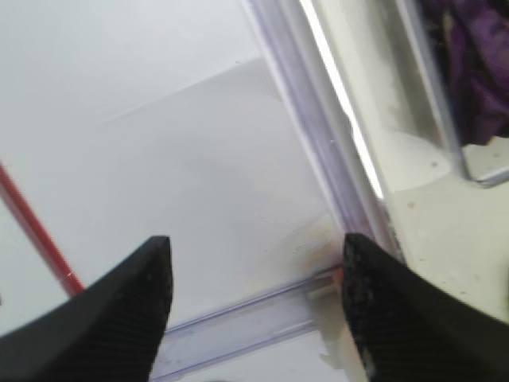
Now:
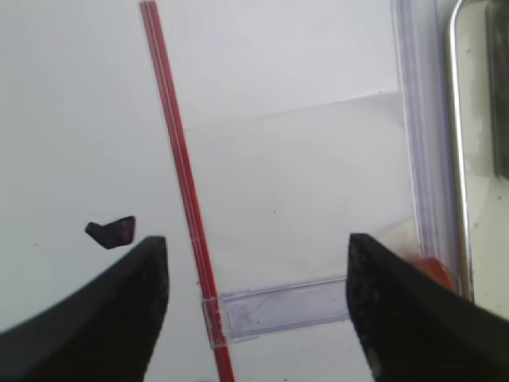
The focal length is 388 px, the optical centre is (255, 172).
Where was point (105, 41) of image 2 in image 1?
out of view
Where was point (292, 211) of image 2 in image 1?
[175, 235]
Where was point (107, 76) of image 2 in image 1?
out of view
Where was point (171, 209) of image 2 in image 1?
[29, 264]
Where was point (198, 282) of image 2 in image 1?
hidden
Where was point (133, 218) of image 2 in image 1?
out of view
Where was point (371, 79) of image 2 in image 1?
[221, 47]
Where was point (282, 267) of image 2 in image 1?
[185, 299]
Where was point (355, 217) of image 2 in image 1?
[254, 226]
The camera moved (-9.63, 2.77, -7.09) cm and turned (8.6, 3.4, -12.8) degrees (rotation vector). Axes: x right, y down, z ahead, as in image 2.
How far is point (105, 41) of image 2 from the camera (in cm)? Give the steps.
In image 1: out of view, so can't triangulate
Depth by eye ≈ 26.1 cm
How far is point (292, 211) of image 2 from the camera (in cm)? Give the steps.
In image 1: (175, 235)
Lens distortion: small
Without the rotation = (175, 235) rotated by (-8.6, -3.4, 12.8) degrees = (128, 274)
Parallax in x = 128 - 292 = -164 px
Pixels from centre = 128 - 255 = -127 px
Depth = (focal length * move right - pixels from centre * move ahead) / parallax = (388 * (-9.63) - (-127) * (-7.09)) / (-164) = (-3736.44 - 900.43) / (-164) = -4636.87 / (-164) = 28.3 cm
